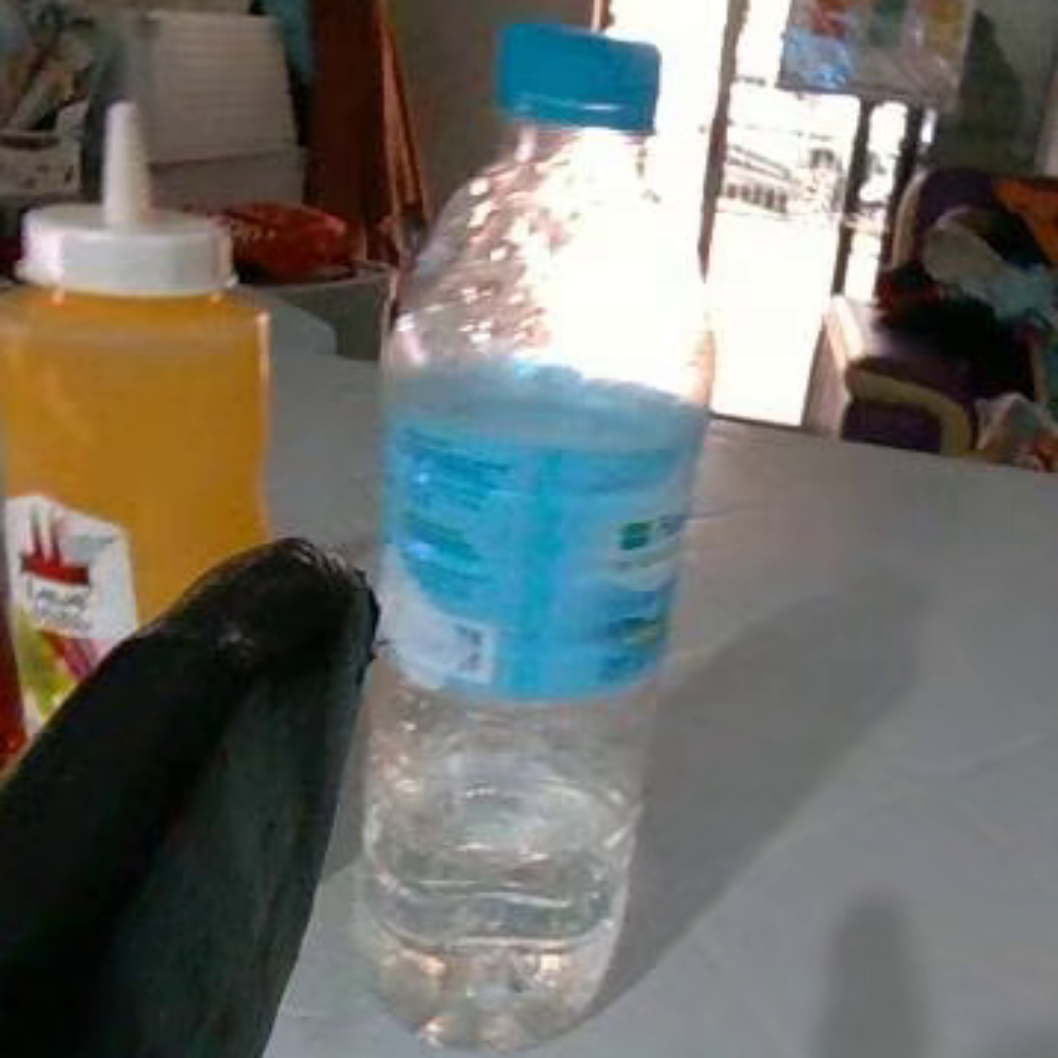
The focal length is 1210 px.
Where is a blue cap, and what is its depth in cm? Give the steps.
Position in the image: (560, 72)
Edge pixels: (500, 66), (658, 89)
Span in pixels = sqrt((658 - 500)**2 + (89 - 66)**2) = 160 px
True span ~ 3.0 cm
Distance = focal length * true span / span in pixels = 1210 * 3.0 / 160 = 22.7 cm
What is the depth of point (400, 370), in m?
0.216
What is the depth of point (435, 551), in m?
0.218
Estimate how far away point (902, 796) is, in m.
0.384
